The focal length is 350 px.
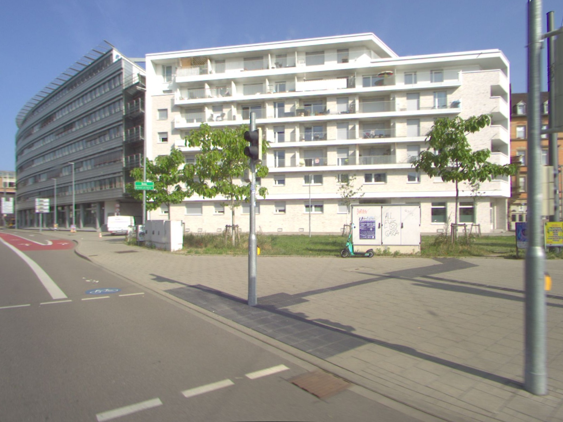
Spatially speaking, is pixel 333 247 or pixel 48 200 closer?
pixel 333 247

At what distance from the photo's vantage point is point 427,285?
7749 millimetres

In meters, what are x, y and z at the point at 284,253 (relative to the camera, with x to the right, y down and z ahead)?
(0.13, 1.64, 13.91)

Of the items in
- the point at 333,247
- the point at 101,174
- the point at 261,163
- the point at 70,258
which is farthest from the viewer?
the point at 101,174

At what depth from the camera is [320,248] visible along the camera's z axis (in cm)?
1694

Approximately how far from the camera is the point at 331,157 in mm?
39486

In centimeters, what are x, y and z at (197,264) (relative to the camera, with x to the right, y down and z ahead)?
(-280, 173, 1138)

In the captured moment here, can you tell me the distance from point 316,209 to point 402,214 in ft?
89.1

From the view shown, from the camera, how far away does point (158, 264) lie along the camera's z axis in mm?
11739

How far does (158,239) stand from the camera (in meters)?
16.7

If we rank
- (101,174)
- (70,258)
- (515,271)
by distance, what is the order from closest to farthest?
(515,271)
(70,258)
(101,174)

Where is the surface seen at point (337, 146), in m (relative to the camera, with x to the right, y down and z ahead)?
(6.39, -7.04, 39.42)

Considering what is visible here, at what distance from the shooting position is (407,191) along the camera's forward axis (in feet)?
125

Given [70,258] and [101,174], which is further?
[101,174]

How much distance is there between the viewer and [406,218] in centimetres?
1321

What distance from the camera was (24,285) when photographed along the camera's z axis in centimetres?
812

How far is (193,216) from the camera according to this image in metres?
42.3

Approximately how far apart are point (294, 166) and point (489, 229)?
2188 centimetres

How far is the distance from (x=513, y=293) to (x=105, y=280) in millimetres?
9660

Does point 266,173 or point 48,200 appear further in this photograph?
point 48,200

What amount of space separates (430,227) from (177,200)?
92.2ft

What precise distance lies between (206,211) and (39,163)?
4750 centimetres

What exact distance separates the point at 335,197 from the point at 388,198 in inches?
239
